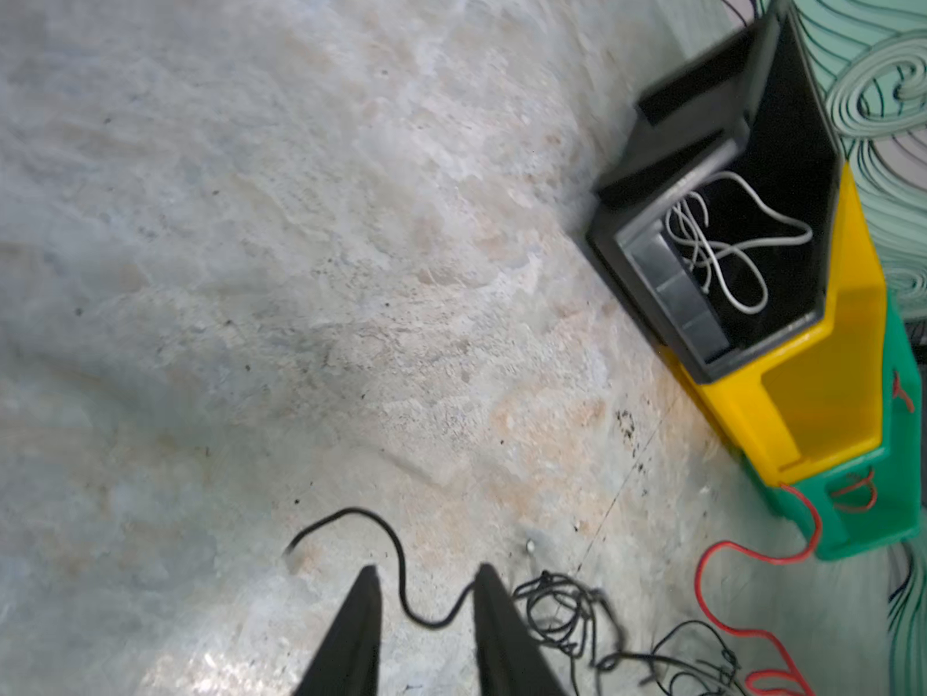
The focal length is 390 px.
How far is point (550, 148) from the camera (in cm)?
22.6
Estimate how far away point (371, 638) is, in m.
0.073
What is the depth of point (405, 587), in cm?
15.8
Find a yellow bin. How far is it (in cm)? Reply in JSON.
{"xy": [794, 407], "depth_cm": 29.9}
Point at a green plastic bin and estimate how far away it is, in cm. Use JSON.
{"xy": [856, 532], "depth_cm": 32.2}
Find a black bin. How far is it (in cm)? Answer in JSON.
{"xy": [732, 114], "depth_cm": 17.9}
